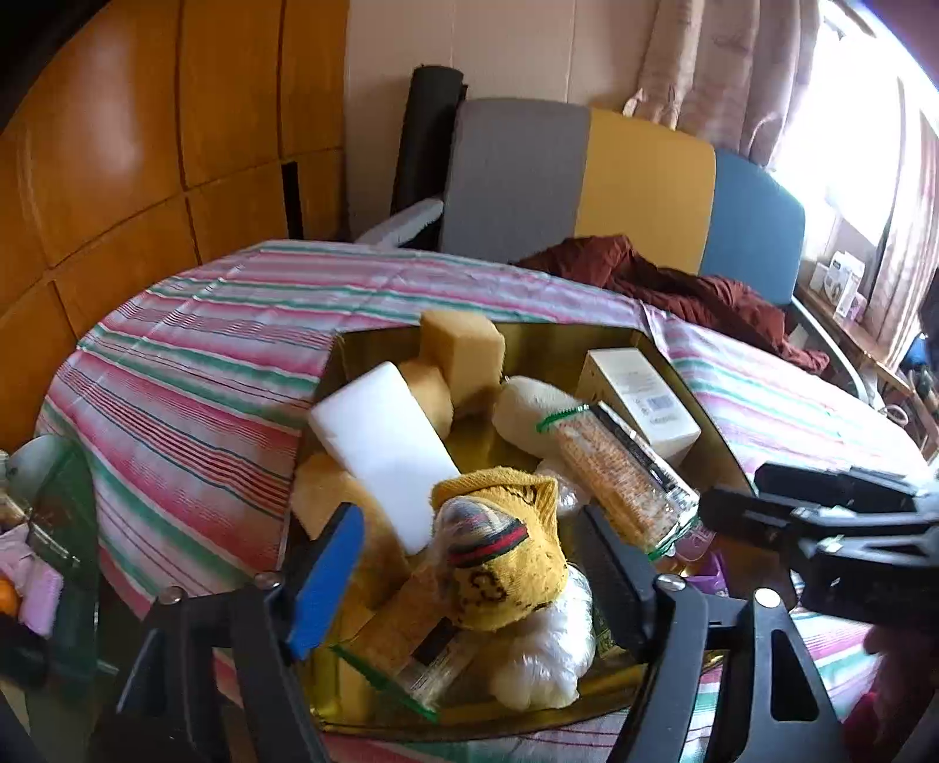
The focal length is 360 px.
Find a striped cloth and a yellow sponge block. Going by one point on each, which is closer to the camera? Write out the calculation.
Striped cloth: at (187, 395), depth ~ 28.9 cm
Yellow sponge block: at (461, 343), depth ~ 23.2 cm
Compare the depths: 23.2 < 28.9
Closer: yellow sponge block
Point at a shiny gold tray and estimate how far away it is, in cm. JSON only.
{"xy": [543, 351], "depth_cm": 31.7}
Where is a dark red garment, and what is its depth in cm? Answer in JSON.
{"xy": [725, 306], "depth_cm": 50.3}
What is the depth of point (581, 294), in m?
0.467
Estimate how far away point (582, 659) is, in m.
0.124
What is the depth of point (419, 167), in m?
0.919
